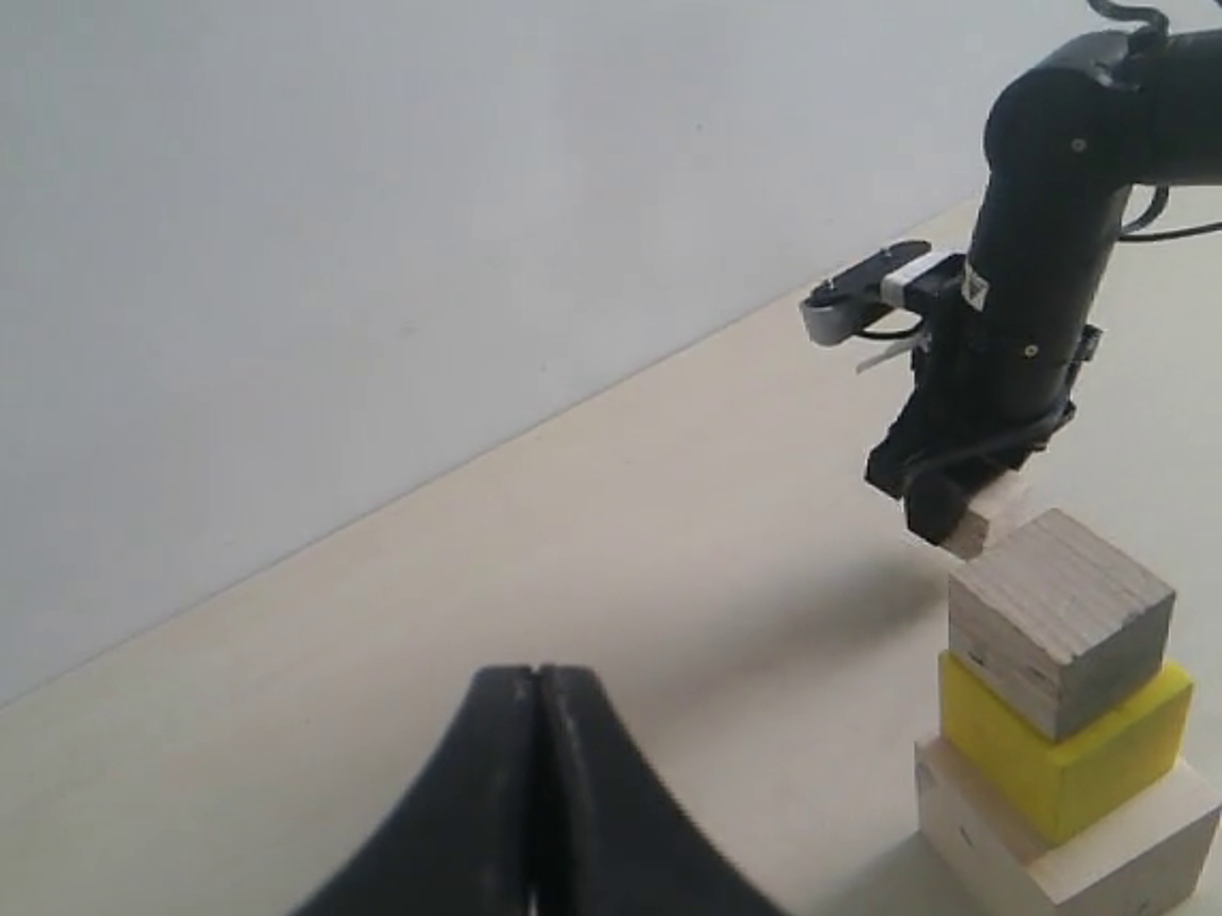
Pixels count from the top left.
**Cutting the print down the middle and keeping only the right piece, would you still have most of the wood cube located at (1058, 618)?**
yes

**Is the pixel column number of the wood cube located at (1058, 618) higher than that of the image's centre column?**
yes

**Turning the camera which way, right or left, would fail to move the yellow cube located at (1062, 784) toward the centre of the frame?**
left

